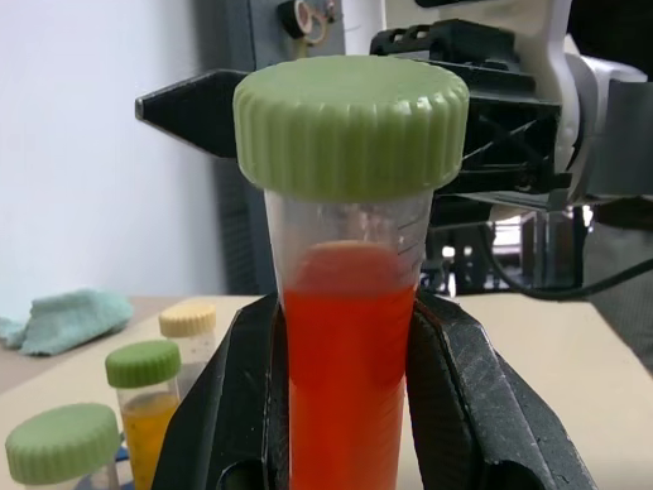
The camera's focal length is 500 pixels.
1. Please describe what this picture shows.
A black robotic gripper holds a green-capped tube of red liquid upright, with other capped containers and a light blue cloth on a table behind it.
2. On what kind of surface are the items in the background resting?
They are resting on a light beige tabletop.
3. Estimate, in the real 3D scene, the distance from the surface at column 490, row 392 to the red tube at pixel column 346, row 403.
about 31 millimeters
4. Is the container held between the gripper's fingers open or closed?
Closed with a lid
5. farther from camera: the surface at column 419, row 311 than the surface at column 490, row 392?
yes
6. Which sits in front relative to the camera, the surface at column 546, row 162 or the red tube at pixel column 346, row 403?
the red tube at pixel column 346, row 403
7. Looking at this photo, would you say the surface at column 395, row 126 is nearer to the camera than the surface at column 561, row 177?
yes
